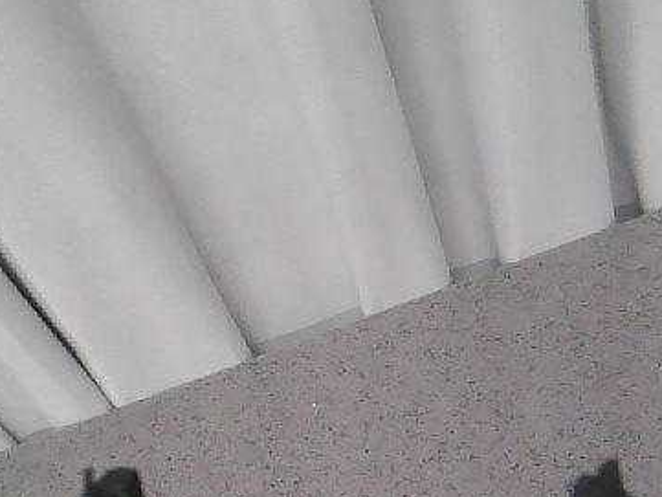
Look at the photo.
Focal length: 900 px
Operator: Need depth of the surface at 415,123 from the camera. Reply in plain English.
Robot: Roughly 59.0 cm from the viewpoint.
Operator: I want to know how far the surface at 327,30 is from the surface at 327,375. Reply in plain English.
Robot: I get 24.8 cm.
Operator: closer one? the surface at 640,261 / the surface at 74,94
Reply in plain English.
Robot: The surface at 74,94 sits closer.
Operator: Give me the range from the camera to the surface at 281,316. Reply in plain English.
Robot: About 67.8 cm.
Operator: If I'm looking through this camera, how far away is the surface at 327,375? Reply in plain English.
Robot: Around 63.0 cm.
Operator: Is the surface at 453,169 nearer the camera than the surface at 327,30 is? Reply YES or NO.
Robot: NO
